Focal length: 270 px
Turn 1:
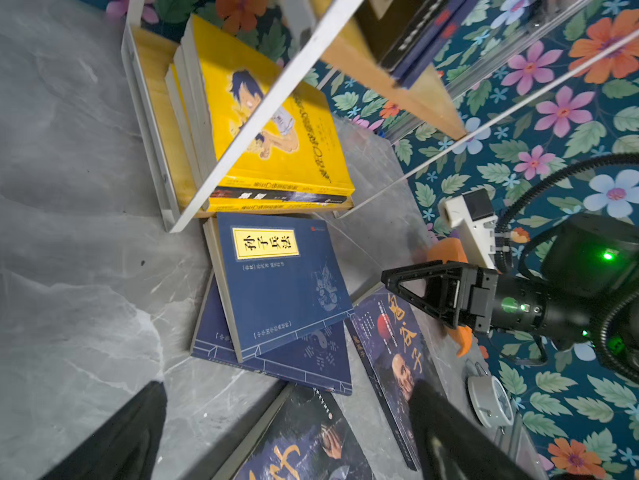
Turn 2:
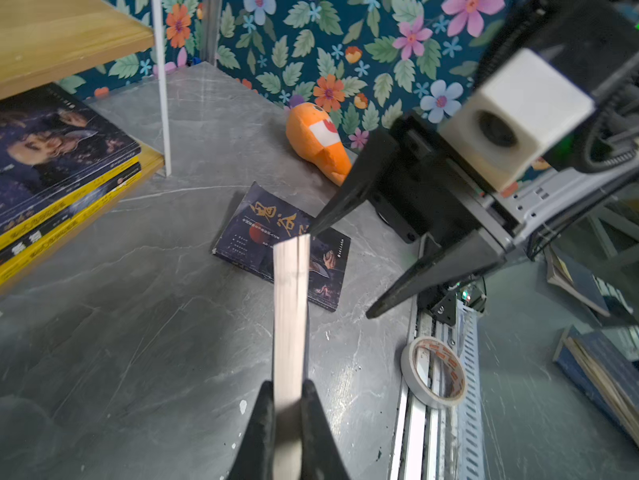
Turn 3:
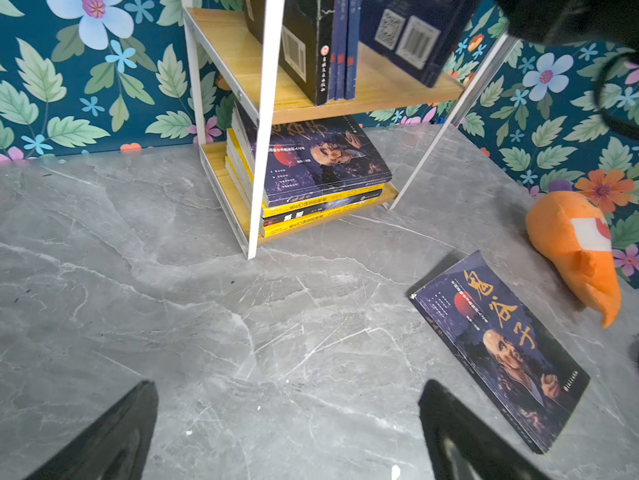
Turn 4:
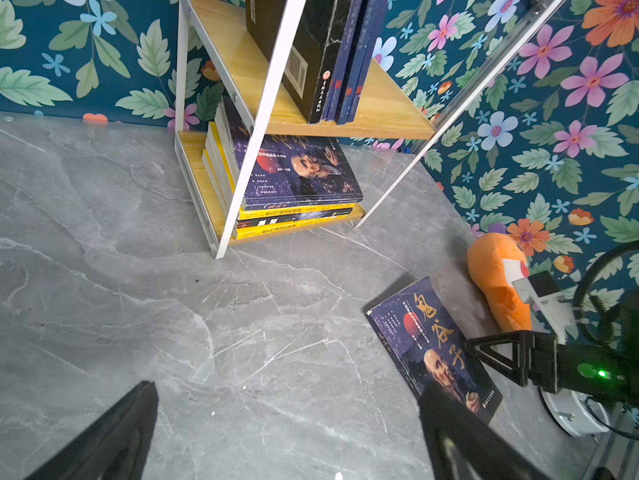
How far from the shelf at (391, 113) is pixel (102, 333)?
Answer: 41.0 cm
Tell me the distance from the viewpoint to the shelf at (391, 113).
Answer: 35.7 cm
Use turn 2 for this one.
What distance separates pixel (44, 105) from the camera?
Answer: 30.5 cm
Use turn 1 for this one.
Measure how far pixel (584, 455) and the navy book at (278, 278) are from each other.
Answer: 85.0 cm
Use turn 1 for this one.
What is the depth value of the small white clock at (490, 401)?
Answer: 54.5 cm
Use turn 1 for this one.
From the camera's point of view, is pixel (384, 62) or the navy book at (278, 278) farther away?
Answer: the navy book at (278, 278)
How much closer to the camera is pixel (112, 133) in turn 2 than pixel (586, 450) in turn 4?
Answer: 18.1 cm
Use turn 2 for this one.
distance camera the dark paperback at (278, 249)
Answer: 8.7 cm
